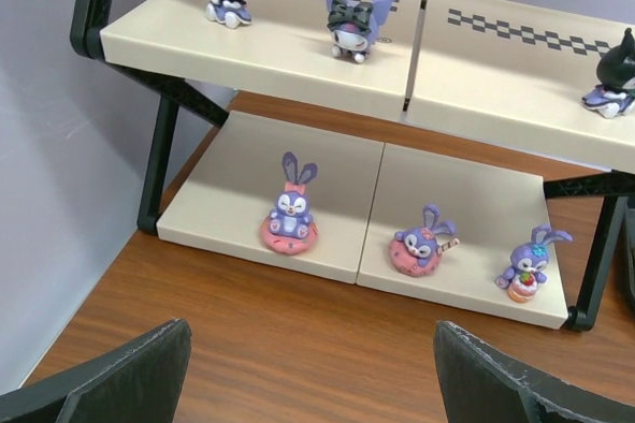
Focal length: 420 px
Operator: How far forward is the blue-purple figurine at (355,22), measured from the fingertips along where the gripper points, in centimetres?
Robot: 23.4cm
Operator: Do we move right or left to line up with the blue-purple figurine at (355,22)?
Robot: right
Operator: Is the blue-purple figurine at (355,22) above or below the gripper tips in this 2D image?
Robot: above
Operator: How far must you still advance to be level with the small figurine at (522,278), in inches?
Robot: 7.5in
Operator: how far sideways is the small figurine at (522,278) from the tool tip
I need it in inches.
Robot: 8.0in to the right
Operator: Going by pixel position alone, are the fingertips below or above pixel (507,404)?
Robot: above
